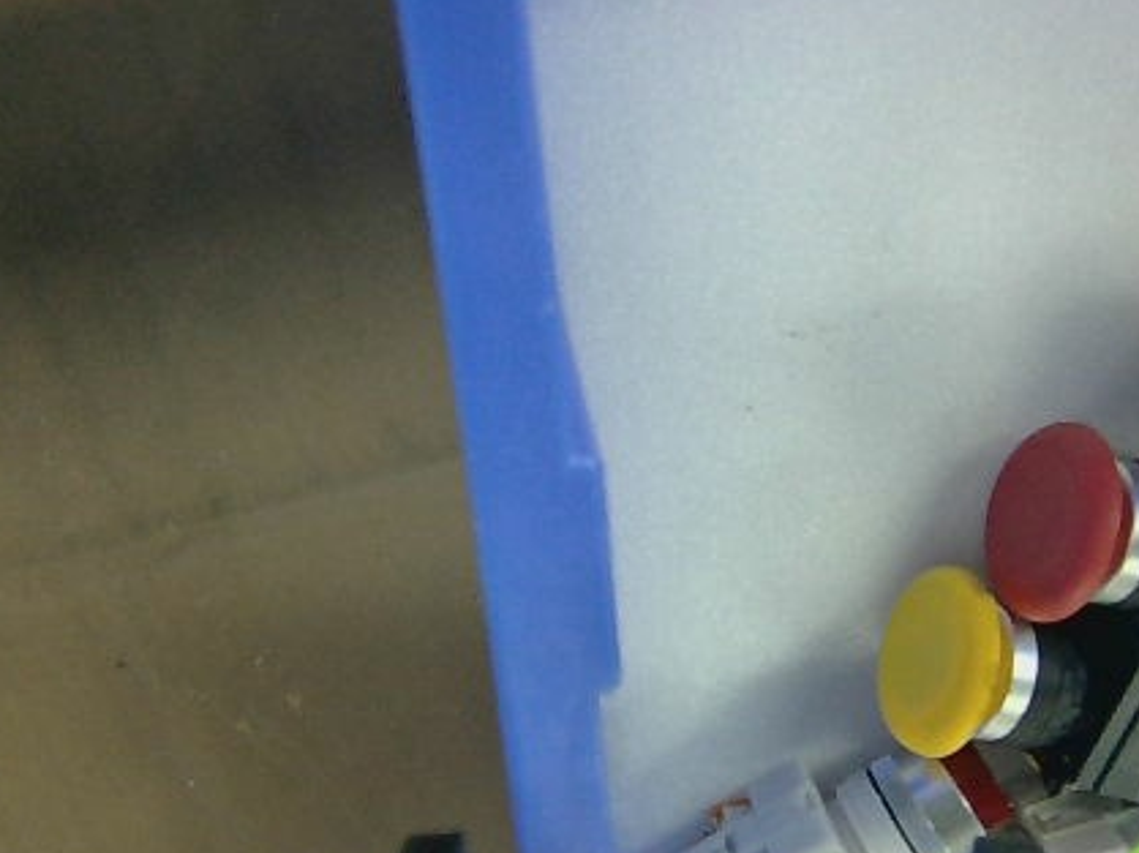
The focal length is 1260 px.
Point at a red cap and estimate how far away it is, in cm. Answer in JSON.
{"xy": [1061, 500], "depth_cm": 25.9}
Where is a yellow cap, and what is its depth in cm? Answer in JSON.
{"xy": [946, 641], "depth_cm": 26.8}
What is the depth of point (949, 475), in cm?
27.9
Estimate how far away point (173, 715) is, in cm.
29.1
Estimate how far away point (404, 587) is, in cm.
28.4
